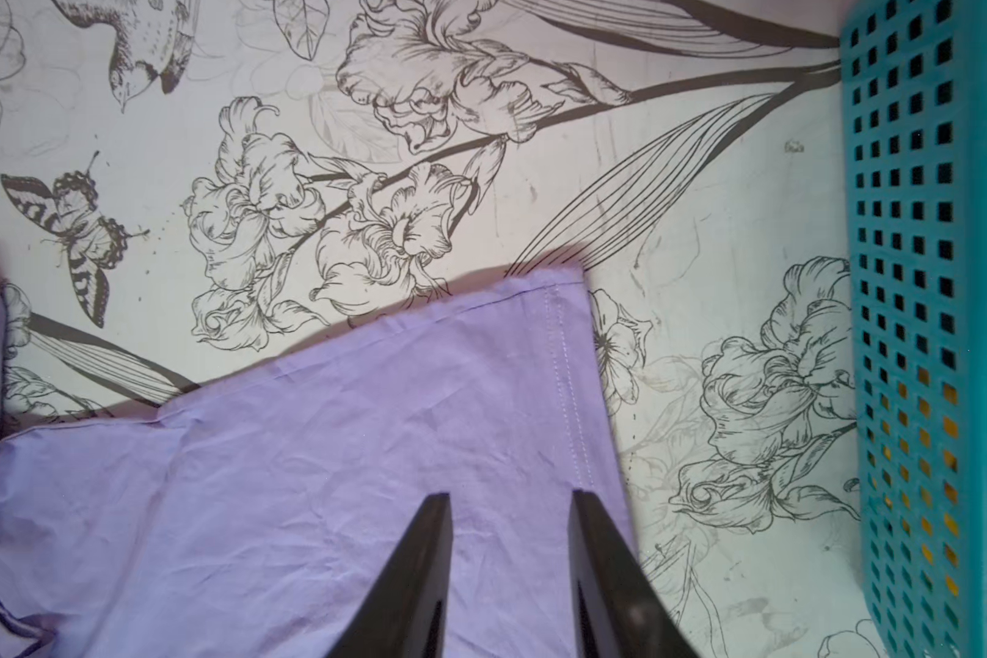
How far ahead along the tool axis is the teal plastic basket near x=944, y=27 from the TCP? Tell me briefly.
7.0 centimetres from the fingertips.

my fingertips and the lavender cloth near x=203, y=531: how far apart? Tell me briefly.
Roughly 26.6 centimetres.

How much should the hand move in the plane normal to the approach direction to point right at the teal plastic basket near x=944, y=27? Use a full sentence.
Move the gripper 11.9 centimetres to the right and 9.6 centimetres up.

